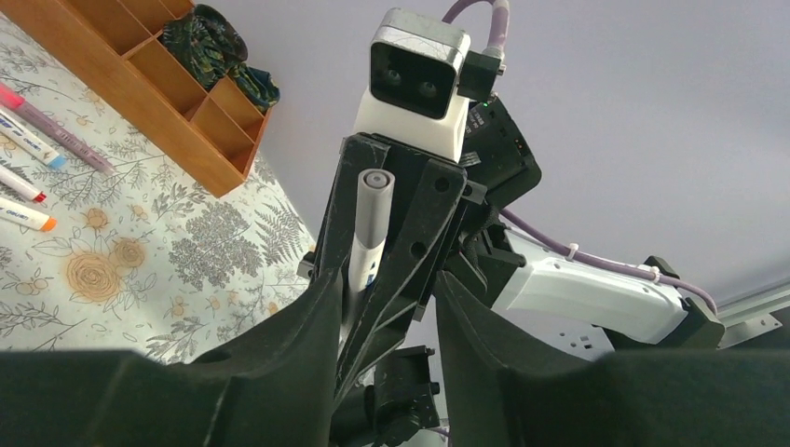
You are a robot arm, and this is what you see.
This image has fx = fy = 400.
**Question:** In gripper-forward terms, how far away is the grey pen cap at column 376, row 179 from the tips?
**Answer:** 17mm

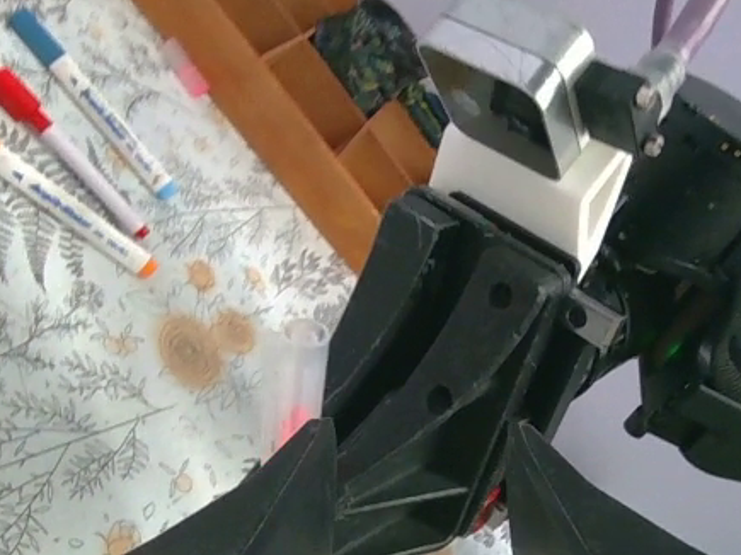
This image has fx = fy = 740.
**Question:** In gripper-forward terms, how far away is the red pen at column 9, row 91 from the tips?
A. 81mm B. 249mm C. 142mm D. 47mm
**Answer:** B

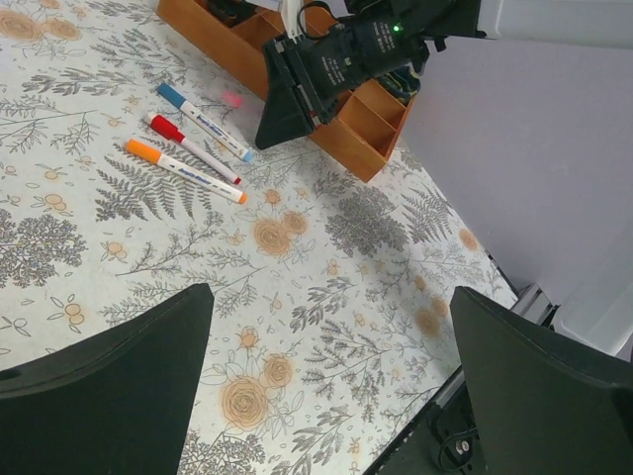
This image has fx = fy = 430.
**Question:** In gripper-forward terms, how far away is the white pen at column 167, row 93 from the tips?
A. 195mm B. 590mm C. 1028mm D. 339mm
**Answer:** D

